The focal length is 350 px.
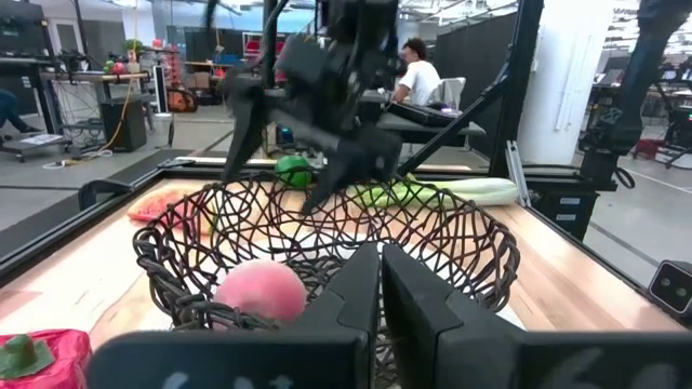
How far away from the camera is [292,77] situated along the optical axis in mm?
292

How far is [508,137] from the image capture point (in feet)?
2.52

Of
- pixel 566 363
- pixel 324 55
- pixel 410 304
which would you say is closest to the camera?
pixel 566 363

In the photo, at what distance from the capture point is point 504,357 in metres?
0.04

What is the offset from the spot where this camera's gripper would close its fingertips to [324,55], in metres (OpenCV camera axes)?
(-0.030, -0.136, 0.177)

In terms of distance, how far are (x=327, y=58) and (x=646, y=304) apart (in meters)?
0.47

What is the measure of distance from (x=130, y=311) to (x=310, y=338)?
0.42m

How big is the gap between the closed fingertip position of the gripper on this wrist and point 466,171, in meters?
0.81

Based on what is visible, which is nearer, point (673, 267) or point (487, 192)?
point (673, 267)

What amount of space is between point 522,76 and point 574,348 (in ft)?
2.60

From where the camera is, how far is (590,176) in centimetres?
84.4

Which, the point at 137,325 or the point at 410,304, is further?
the point at 137,325

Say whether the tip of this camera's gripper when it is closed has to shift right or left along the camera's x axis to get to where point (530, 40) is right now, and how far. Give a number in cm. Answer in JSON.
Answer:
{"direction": "right", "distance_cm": 34.3}

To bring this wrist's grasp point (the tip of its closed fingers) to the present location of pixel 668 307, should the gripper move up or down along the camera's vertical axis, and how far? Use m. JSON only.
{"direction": "down", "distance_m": 0.111}

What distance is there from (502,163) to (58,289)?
2.653ft

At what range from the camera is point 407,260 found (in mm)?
91

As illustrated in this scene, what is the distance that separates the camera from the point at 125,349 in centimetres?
3.5

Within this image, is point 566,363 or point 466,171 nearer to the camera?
point 566,363

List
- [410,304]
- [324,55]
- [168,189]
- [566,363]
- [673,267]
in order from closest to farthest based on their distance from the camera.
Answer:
1. [566,363]
2. [410,304]
3. [324,55]
4. [673,267]
5. [168,189]

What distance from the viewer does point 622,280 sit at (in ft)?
1.56

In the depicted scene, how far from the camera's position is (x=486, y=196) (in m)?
0.71

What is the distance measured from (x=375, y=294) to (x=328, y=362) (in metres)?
0.04

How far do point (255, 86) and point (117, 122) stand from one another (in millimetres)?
4296

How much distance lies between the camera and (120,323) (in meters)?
0.35

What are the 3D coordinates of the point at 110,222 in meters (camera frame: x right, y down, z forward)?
(-0.388, 0.040, 0.565)

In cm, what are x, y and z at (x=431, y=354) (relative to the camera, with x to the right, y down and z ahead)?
(1.4, 2.7, 6.1)

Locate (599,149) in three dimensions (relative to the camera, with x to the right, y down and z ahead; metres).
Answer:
(0.588, -0.113, 0.814)
